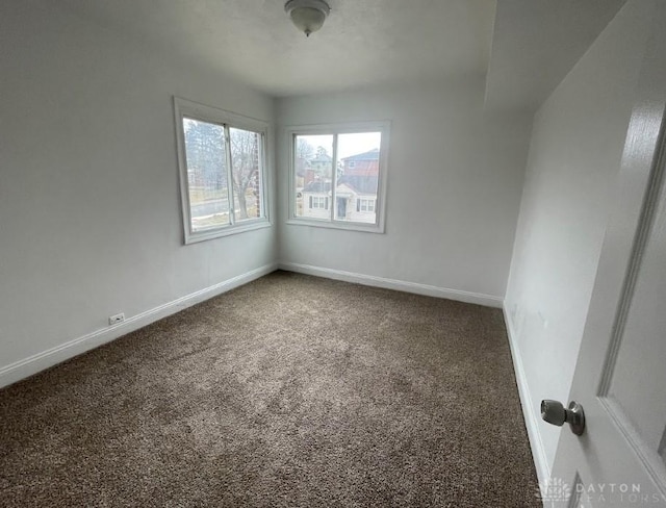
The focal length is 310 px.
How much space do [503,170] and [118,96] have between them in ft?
11.8

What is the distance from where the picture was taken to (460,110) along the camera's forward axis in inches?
131

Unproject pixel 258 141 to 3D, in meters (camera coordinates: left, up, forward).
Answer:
(0.99, 1.51, 4.17)

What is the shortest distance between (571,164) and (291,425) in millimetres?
2125

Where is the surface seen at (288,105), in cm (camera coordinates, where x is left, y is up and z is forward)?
(59, 199, 421)

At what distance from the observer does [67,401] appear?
1.96 meters

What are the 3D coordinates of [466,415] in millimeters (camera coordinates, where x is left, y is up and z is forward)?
(-823, -996, 1926)

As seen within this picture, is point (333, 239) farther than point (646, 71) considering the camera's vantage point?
Yes

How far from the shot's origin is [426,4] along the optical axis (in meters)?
1.89

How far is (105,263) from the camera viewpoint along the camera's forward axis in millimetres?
2561

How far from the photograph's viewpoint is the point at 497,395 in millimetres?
2127

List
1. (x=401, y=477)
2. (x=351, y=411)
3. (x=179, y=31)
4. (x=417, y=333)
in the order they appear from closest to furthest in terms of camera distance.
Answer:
(x=401, y=477) < (x=351, y=411) < (x=179, y=31) < (x=417, y=333)

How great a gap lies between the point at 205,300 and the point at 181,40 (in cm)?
250

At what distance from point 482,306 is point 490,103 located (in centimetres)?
214

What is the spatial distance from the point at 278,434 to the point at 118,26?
3.05 metres

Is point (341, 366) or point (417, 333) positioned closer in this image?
point (341, 366)

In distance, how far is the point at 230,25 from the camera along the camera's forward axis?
2.23 meters

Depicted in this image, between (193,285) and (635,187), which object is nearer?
(635,187)

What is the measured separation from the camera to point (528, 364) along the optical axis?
6.88 ft

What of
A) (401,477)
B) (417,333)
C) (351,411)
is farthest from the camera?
(417,333)

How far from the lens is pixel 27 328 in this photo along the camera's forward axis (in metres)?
2.15

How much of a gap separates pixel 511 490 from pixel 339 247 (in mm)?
3194

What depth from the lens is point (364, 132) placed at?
387cm
